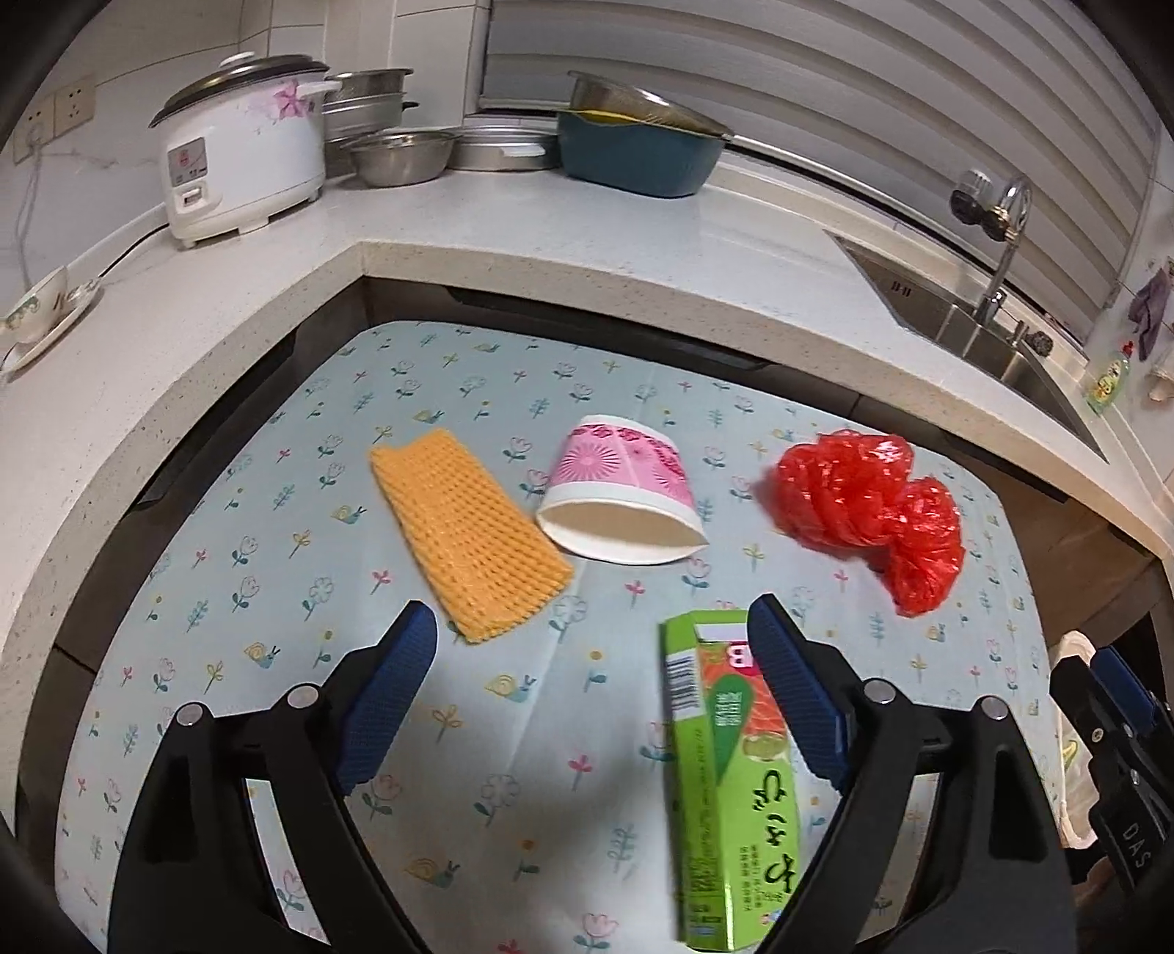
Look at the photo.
the pink paper cup grip opening ... 9 centimetres.
depth reading for the green carton ... 15 centimetres.
